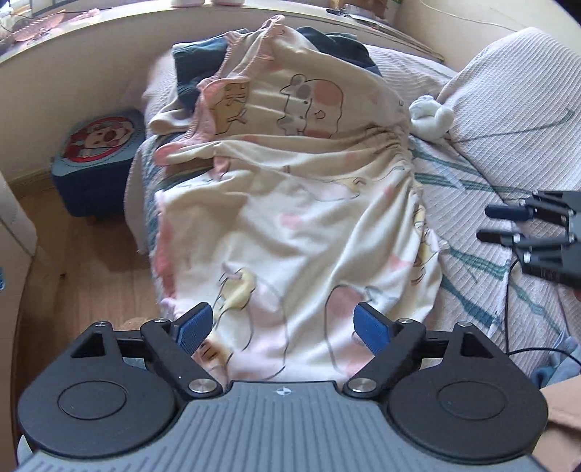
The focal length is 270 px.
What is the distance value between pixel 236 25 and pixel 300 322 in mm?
704

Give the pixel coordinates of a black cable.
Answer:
[506,314]

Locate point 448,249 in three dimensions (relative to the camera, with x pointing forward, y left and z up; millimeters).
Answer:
(298, -211, -9)

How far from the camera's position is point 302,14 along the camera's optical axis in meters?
0.551

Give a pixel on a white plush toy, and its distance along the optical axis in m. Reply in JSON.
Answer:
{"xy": [432, 116], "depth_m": 0.421}

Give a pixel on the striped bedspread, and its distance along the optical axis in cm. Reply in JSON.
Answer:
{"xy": [483, 276], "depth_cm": 29.5}

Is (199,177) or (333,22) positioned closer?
(199,177)

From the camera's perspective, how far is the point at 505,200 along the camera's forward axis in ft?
1.232

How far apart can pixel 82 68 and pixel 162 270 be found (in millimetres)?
672

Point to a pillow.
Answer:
[516,98]

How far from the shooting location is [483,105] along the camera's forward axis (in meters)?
0.401

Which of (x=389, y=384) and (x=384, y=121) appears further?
(x=384, y=121)

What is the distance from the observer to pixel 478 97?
409 millimetres

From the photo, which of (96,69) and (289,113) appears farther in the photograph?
(96,69)

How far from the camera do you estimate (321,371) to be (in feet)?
0.591

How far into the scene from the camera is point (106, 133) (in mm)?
546

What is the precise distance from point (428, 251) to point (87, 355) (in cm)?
29.1

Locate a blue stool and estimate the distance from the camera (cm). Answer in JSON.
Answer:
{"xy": [98, 153], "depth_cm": 50.0}

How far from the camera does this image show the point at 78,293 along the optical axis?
53.3 centimetres

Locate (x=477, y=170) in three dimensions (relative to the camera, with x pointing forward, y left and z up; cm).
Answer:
(42.3, -38.9, 14.4)

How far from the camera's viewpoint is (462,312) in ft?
0.841

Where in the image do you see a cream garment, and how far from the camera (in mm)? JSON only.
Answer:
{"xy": [309, 225], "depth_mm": 245}

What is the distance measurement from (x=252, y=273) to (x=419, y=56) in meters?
1.023
